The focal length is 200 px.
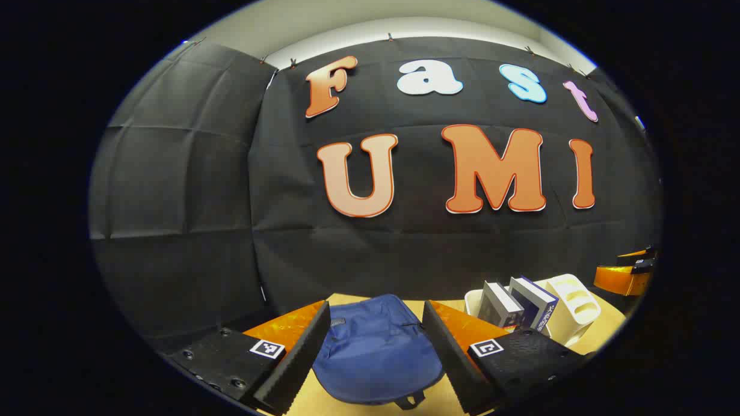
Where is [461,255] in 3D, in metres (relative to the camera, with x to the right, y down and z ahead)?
(0.308, 0.180, 0.579)

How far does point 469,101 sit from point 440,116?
0.447ft

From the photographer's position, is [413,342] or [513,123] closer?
[413,342]

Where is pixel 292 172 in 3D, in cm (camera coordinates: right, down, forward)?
(-30.8, -16.3, 71.0)

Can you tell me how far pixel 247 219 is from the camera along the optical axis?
0.666m

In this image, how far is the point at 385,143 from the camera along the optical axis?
622mm

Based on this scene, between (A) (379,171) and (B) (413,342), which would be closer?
(B) (413,342)

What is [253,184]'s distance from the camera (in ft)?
2.199

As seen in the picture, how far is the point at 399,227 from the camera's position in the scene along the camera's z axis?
2.074 feet

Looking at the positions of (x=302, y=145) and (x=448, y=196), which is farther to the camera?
(x=302, y=145)

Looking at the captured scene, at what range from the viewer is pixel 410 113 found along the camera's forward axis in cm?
58.8

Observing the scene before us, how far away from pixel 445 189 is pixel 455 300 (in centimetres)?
47.9

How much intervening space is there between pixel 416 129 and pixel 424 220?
34.6 centimetres

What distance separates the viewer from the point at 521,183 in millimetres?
483

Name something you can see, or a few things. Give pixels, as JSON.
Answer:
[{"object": "pale ceiling", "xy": [351, 17]}]

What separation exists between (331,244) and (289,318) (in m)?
0.624

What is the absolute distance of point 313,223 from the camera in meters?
0.729
